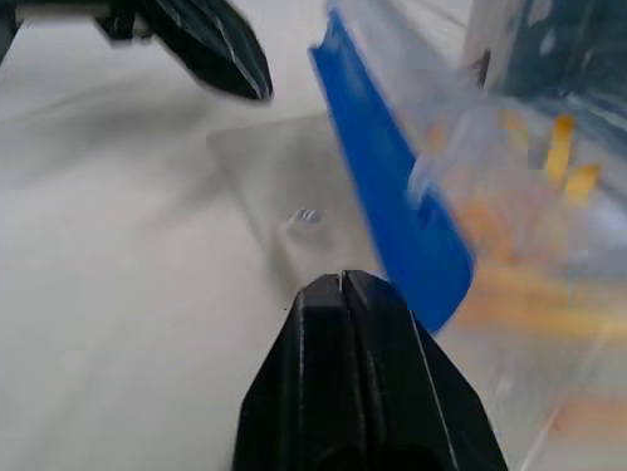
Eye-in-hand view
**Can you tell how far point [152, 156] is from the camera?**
25.8 centimetres

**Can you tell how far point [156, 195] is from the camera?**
23.1 centimetres

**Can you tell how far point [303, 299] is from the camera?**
8.0 centimetres

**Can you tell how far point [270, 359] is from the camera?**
7.2 centimetres

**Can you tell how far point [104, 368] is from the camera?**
16.0 centimetres

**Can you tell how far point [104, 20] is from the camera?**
19.6 centimetres

